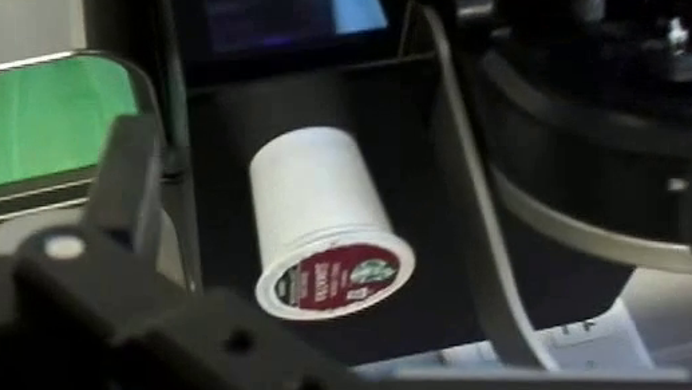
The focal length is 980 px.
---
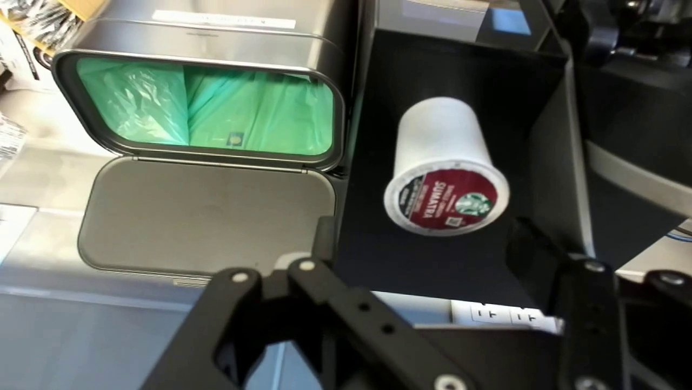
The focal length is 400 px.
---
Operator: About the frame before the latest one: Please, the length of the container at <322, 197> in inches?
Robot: 2.4
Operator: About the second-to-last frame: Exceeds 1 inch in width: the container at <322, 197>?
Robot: yes
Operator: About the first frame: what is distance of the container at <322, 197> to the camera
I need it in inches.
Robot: 11.7
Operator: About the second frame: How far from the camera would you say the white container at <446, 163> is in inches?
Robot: 5.8
